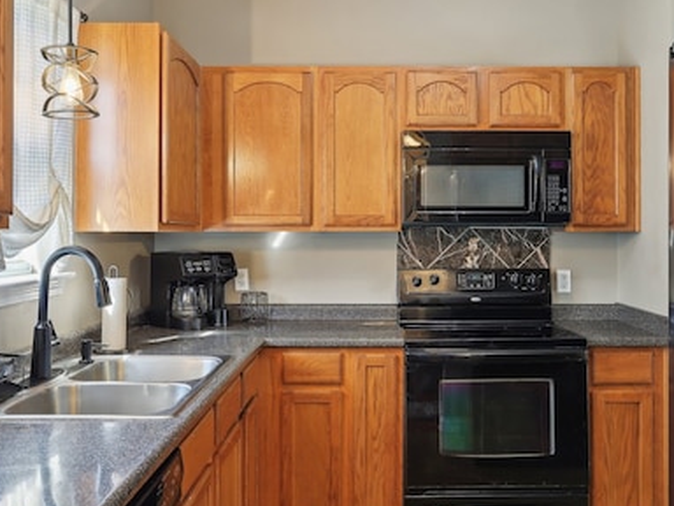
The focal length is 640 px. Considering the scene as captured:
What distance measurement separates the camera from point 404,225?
9.42 feet

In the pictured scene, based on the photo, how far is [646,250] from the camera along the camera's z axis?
2800 millimetres

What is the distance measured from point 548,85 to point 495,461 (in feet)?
5.42

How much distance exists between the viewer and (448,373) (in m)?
2.53

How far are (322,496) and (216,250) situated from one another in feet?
4.21

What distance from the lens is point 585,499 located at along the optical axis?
2.52 m

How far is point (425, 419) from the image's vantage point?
2.54m

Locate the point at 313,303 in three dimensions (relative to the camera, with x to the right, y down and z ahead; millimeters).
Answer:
(-116, 250, 3233)

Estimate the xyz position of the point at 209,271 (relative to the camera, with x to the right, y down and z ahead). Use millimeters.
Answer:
(-561, 79, 2858)

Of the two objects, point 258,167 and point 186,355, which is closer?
point 186,355

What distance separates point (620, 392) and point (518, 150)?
3.62 feet

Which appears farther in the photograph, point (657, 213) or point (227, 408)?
point (657, 213)

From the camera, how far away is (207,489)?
1.82 m

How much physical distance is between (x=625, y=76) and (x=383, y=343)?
1642mm

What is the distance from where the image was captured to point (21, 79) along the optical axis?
1.95 m

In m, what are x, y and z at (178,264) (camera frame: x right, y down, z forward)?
(-0.69, 0.05, 2.82)

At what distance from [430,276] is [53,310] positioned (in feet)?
5.61

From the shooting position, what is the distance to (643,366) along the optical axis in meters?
2.54

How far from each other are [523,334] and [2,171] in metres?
2.04

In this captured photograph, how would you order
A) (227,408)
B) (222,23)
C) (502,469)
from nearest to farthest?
(227,408) < (502,469) < (222,23)

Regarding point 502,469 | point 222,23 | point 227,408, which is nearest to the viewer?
point 227,408

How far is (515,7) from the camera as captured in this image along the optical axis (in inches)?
124
